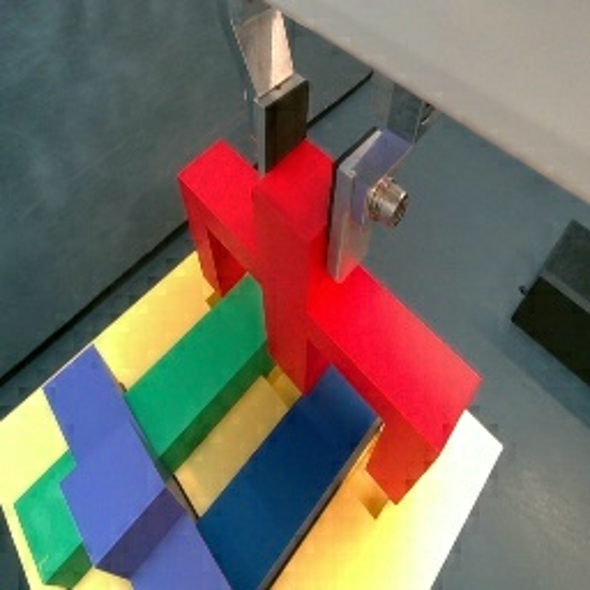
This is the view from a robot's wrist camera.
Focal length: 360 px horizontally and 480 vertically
Need depth of point [369, 178] from the camera. (Unit: mm) Answer in JSON. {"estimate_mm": 106}
Is it the board @ [473, 457] or point [49, 351] that's farther from the camera? Answer in JSON. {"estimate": "point [49, 351]"}
Between point [526, 482] and point [427, 93], which is at greater depth? Answer in JSON. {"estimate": "point [526, 482]"}
